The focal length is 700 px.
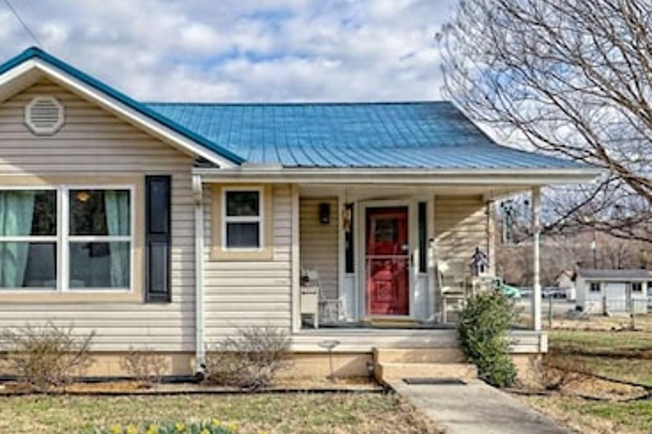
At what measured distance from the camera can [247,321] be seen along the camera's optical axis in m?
10.1

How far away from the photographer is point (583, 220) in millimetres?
17114

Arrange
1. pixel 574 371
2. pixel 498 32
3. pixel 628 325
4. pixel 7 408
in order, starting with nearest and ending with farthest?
pixel 7 408 → pixel 574 371 → pixel 498 32 → pixel 628 325

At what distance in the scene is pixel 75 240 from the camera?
9.92 meters

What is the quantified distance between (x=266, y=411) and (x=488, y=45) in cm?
1116

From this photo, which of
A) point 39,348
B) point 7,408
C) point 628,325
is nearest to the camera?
point 7,408

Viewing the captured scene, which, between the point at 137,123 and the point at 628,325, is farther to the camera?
the point at 628,325

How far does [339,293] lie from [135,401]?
185 inches

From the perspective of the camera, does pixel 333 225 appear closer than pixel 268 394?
No

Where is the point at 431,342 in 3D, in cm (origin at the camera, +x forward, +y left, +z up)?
(1034, -152, -184)

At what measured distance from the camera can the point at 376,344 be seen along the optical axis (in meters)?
10.3

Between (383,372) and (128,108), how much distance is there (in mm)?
5119

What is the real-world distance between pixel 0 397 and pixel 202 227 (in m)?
3.54

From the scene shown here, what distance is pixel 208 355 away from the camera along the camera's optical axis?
9862 mm

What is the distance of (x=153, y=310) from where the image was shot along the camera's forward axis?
9.94 meters

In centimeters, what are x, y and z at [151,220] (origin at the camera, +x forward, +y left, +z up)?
(993, 251, -5)

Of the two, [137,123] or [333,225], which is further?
[333,225]

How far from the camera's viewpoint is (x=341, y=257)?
12224 mm

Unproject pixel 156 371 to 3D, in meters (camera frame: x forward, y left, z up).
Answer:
(9.89, 2.45, -2.23)

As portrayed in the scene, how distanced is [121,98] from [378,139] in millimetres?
4766

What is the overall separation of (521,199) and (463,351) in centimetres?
637

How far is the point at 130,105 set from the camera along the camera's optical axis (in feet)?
31.5

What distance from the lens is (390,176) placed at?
9903 millimetres
